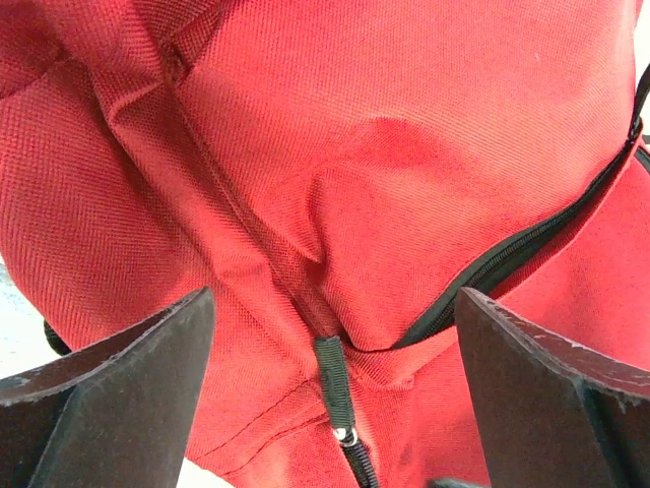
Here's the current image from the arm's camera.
| d(the surface at [506, 322], the surface at [524, 468]) | 32 mm |
| camera range to the surface at [531, 450] | 89 mm |
| the surface at [299, 452] distance from lens | 193 mm |
